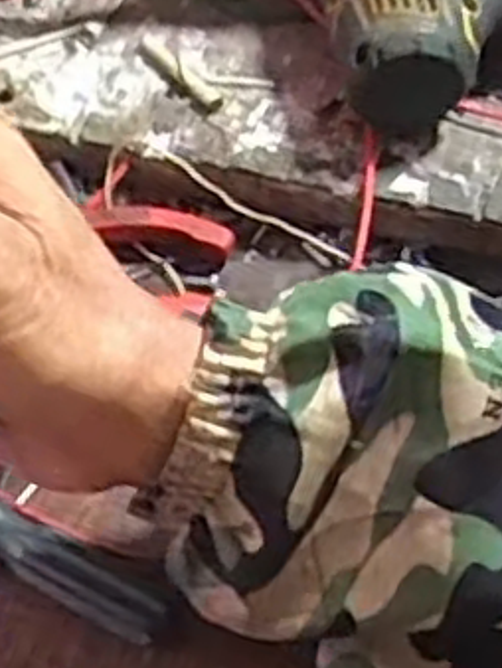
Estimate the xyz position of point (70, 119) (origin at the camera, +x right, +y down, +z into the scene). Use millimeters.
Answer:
(-74, -88, 501)

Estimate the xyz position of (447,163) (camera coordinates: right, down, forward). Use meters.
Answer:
(0.077, -0.066, 0.464)

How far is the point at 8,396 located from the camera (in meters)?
0.290

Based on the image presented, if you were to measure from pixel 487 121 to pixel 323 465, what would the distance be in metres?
0.222

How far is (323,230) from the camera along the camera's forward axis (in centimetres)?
48.2

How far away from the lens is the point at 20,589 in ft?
1.280

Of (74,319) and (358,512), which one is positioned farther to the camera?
(358,512)

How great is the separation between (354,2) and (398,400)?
19.7cm

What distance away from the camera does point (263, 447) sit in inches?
11.82

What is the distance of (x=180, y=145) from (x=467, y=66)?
0.116 m

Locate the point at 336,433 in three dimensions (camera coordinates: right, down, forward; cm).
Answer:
(2.2, 2.6, 30.0)

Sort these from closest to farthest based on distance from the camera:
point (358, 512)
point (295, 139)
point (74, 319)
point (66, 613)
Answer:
point (74, 319), point (358, 512), point (66, 613), point (295, 139)

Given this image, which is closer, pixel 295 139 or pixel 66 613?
pixel 66 613

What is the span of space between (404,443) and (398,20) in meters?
0.184

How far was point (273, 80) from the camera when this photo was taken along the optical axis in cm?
50.5

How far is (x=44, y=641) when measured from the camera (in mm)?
380

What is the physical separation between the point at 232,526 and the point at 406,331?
7.0 cm

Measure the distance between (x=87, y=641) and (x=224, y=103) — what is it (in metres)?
0.228

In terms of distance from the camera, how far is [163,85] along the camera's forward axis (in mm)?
505

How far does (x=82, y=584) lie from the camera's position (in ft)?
1.227

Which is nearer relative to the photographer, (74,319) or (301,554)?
(74,319)

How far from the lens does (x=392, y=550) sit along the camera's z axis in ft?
1.055

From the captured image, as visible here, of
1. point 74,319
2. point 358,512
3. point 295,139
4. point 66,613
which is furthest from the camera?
point 295,139
